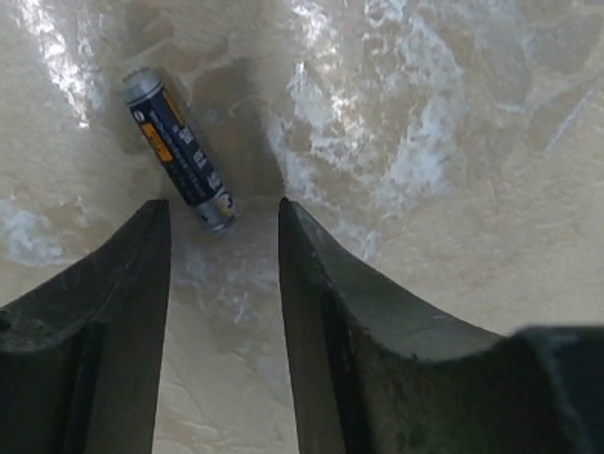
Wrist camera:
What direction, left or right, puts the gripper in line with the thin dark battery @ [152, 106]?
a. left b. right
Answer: a
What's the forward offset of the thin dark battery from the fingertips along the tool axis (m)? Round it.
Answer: 0.01 m.
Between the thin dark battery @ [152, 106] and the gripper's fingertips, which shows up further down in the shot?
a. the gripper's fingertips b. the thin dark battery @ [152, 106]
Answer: a
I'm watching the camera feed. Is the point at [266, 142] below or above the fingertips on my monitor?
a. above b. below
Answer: a
